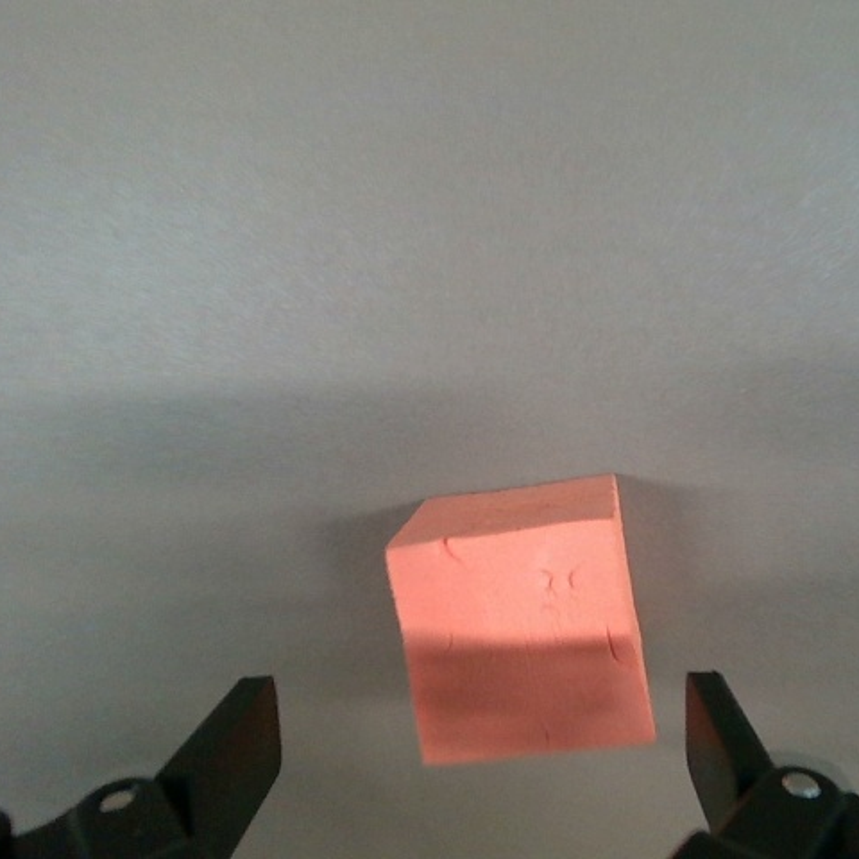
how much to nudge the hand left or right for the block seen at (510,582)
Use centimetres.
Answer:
right 0.7
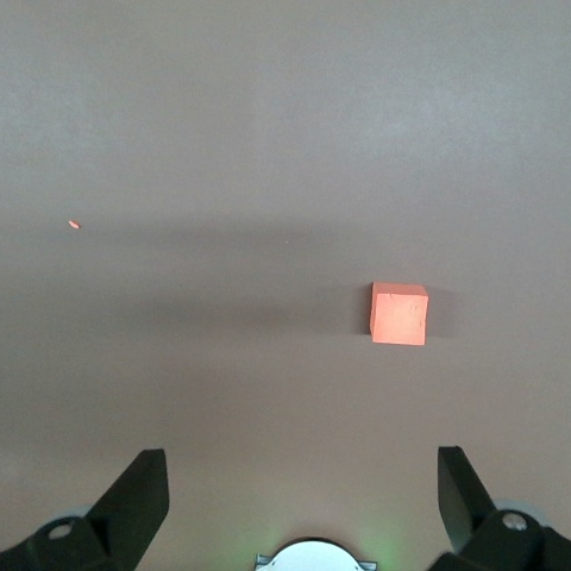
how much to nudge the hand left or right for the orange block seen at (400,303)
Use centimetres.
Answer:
right 9.0
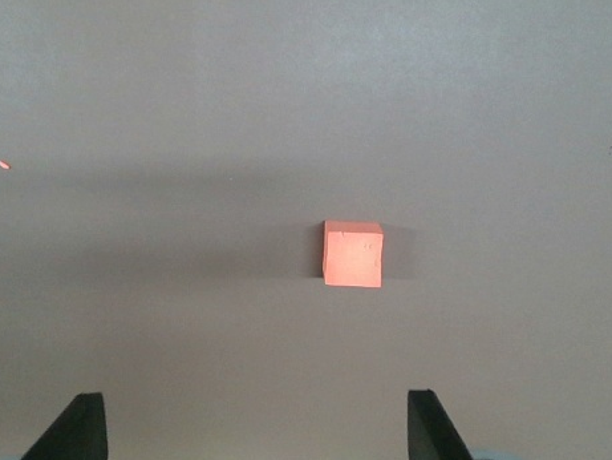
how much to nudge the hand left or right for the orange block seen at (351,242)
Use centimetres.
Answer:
right 7.8
